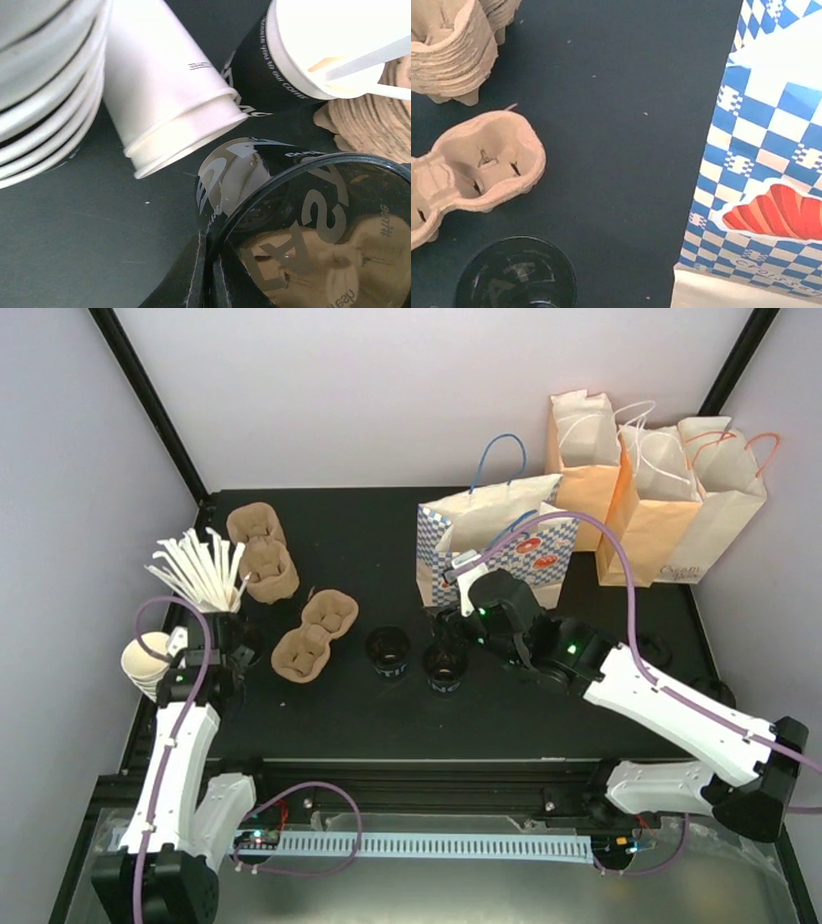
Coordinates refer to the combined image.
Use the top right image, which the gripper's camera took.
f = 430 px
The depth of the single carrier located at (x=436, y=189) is 38.9 cm.
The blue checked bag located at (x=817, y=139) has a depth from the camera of 15.6 cm.
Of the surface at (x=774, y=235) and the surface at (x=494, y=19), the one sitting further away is the surface at (x=494, y=19).
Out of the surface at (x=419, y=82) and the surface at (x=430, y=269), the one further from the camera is the surface at (x=419, y=82).
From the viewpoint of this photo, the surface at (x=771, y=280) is 26.7 cm away.
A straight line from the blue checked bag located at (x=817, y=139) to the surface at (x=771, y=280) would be 14.0 cm long.
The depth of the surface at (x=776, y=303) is 29.7 cm.
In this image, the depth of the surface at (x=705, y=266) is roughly 28.1 cm.
